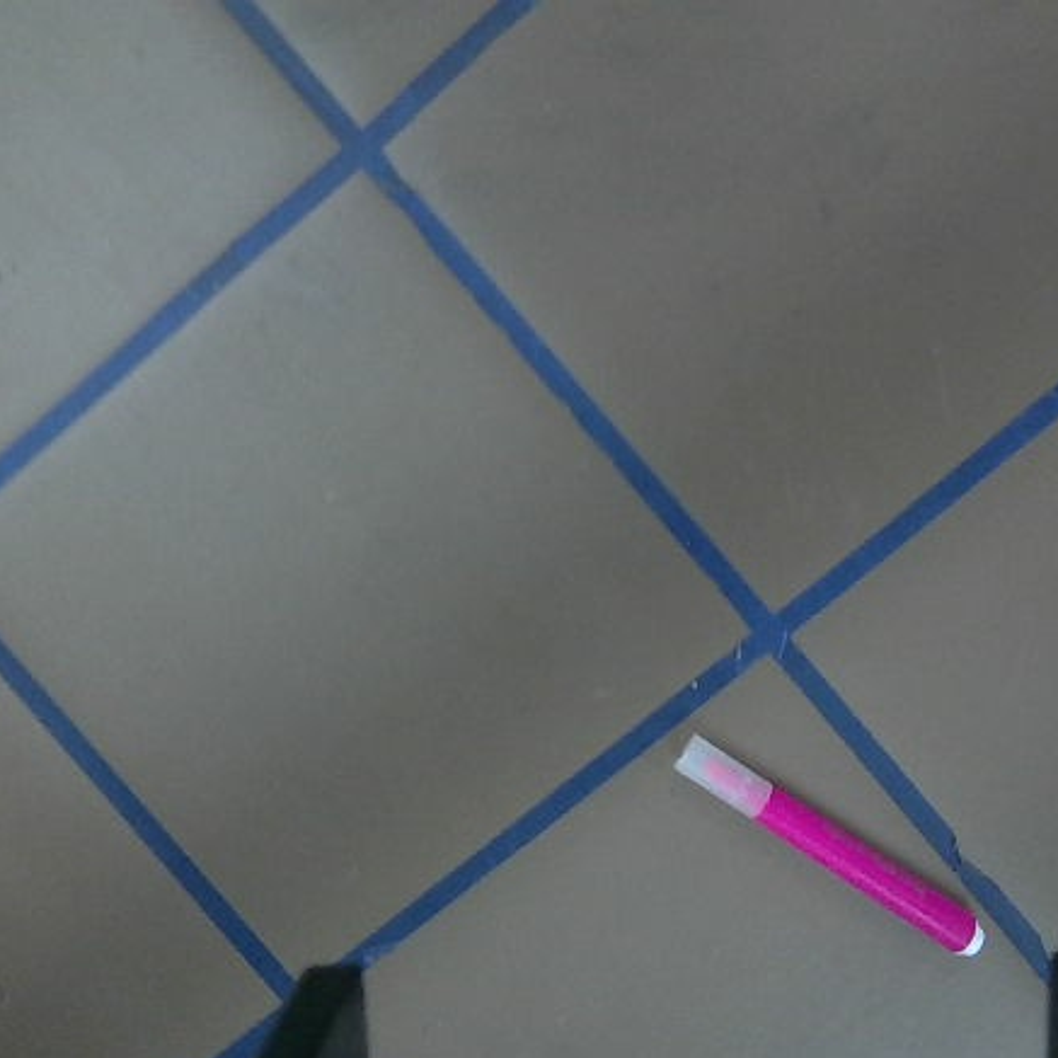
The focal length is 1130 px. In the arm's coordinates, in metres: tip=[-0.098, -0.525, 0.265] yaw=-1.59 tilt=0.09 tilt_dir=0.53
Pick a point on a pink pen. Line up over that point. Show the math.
Pink pen: at (705, 763)
Spot straight below the gripper: (685, 706)
Offset right in the image ≈ 0.007 m
Offset up in the image ≈ -0.021 m
Image right, in the arm's axes = (cos(yaw), sin(yaw)) = (cos(-1.59), sin(-1.59)) = (-0.019, -1.000)
Image up, in the arm's axes = (-sin(yaw), cos(yaw)) = (1.000, -0.019)
Move = offset right · image right + offset up · image up = 0.007 · (-0.019, -1.000) + (-0.021) · (1.000, -0.019) = (-0.021, -0.007) m
New position = tip + move = (-0.098, -0.525) + (-0.021, -0.007) = (-0.119, -0.532) m
Distance to move = √((-0.021)² + (-0.007)²) = 0.022 m
Lined up to begin with (within 0.02 m)? 0.022 ≥ 0.02, so no
